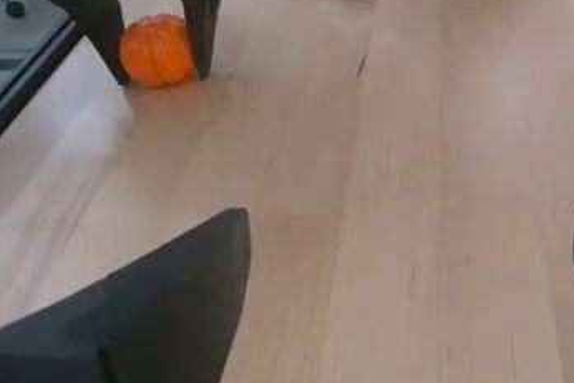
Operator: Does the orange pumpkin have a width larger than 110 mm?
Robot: No.
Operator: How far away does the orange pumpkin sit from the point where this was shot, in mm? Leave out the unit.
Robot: 349
